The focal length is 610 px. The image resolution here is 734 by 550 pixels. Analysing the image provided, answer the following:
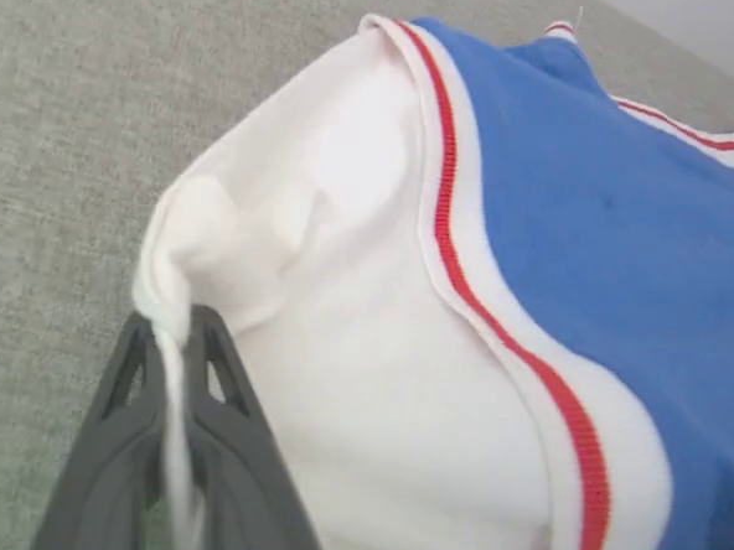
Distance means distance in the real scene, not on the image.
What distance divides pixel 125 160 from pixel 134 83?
0.074 feet

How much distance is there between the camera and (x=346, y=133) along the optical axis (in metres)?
0.15

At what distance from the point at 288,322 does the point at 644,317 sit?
10.7 centimetres

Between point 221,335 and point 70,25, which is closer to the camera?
point 221,335

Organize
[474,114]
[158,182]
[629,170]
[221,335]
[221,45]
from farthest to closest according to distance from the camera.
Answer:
1. [629,170]
2. [474,114]
3. [221,45]
4. [158,182]
5. [221,335]

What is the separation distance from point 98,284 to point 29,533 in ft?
0.14

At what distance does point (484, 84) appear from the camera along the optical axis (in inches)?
7.33

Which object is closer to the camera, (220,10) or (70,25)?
(70,25)

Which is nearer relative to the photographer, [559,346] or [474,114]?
[559,346]

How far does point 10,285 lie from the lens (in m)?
0.10

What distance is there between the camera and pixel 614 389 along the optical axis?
15.0 cm

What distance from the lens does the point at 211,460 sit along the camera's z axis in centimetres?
7.2

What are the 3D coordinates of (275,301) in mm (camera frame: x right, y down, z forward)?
(-17, 5, 117)

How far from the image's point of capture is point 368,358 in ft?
0.41

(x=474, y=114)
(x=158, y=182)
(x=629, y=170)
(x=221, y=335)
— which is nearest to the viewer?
(x=221, y=335)

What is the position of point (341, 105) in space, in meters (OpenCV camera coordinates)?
(-0.006, -0.041, 0.151)

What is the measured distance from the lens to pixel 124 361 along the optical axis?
0.275 ft

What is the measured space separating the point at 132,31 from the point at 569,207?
0.13m

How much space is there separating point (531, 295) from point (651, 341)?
0.133ft

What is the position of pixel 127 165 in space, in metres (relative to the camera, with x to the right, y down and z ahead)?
(-0.048, -0.022, 0.118)

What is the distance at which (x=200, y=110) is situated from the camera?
136 millimetres

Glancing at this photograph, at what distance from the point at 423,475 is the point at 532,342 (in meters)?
0.04

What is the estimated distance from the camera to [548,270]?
171 mm
